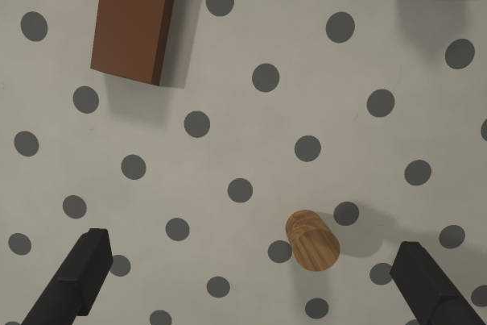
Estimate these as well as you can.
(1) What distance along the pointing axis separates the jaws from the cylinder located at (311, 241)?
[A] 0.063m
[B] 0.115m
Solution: [A]
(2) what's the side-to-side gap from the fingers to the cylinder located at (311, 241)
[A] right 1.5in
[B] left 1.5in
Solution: [A]
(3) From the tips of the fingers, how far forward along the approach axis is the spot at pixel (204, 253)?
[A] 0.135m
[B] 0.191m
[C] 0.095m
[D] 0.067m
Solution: [C]
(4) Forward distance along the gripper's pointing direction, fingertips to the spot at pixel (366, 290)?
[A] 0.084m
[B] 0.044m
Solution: [A]
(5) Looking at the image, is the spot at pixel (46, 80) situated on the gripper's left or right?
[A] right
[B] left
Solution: [B]
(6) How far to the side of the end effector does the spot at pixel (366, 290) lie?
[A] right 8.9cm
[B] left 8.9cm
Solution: [A]
